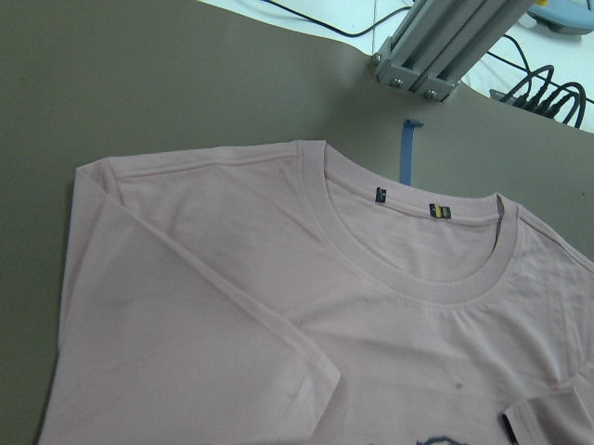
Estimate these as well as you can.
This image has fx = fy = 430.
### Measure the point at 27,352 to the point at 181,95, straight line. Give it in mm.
Measured point to point, the point at 27,352 and the point at 181,95 are 190 mm apart.

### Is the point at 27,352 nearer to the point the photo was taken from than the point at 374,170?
yep

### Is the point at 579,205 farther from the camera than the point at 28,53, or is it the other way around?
Out of the point at 579,205 and the point at 28,53, the one further from the camera is the point at 579,205.

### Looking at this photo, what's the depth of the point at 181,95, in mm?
The point at 181,95 lies at roughly 310 mm from the camera.

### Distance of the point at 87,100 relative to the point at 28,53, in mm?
Measured in 3D, the distance from the point at 28,53 to the point at 87,100 is 51 mm.

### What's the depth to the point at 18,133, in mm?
The depth of the point at 18,133 is 266 mm.

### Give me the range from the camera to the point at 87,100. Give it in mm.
From where the picture was taken, the point at 87,100 is about 288 mm away.

